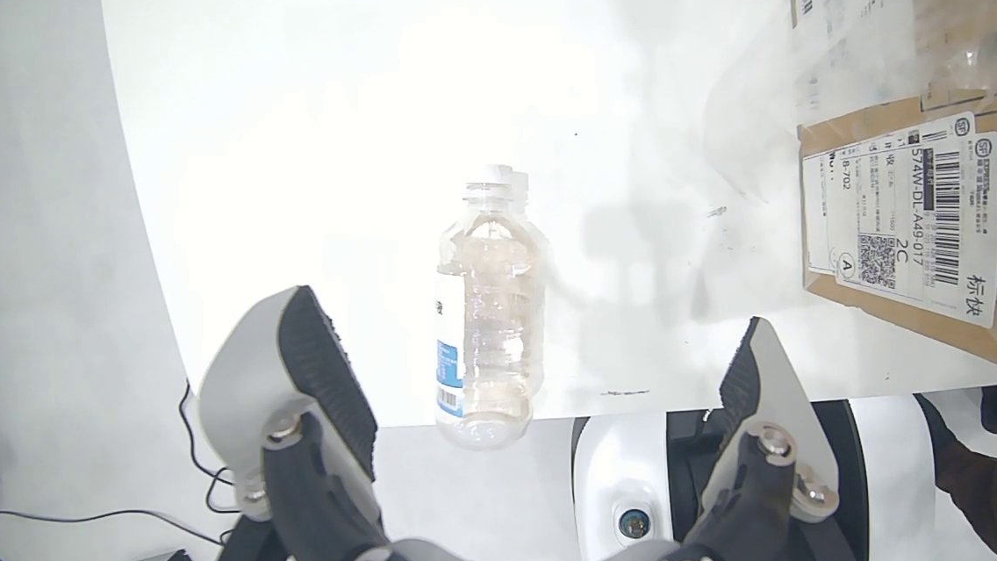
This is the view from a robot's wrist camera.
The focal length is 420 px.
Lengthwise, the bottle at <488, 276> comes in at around 190 millimetres.
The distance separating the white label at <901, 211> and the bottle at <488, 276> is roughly 222 millimetres.
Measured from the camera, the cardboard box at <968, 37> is 144 millimetres away.
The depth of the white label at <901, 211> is 194 millimetres.
